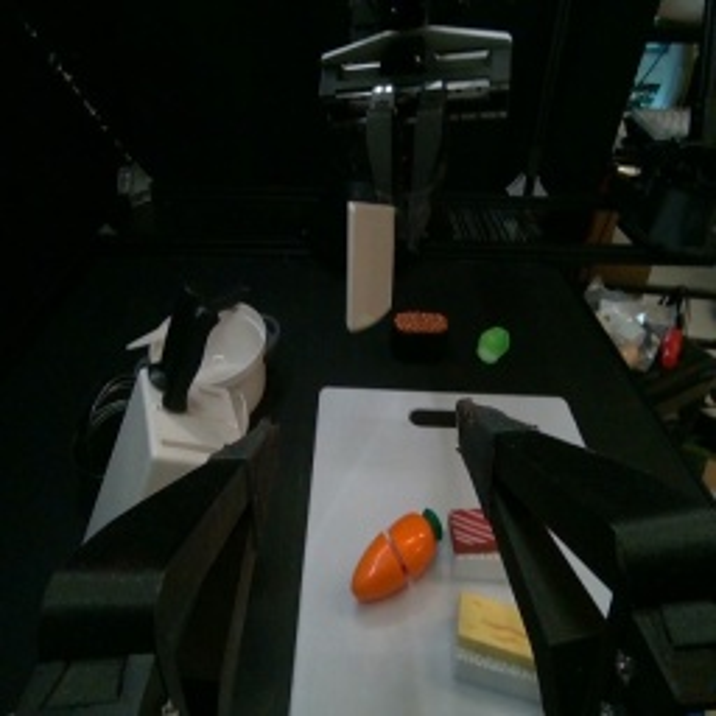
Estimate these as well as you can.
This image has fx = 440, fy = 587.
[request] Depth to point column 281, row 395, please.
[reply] 51.5 centimeters
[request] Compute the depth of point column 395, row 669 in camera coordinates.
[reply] 31.7 centimeters
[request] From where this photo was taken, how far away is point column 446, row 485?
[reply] 43.0 centimeters
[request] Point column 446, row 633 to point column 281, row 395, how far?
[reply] 27.2 centimeters
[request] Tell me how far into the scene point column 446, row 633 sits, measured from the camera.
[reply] 33.3 centimeters
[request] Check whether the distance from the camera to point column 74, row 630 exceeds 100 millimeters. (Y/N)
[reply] N
